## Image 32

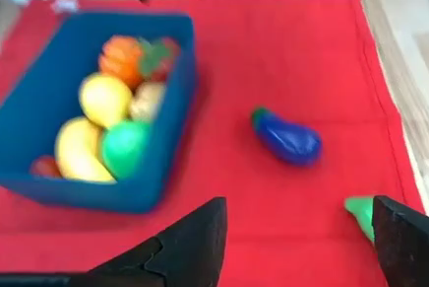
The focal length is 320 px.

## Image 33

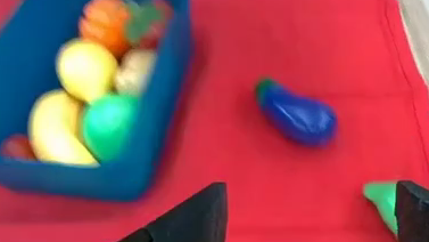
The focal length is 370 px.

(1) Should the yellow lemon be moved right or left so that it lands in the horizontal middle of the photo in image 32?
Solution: right
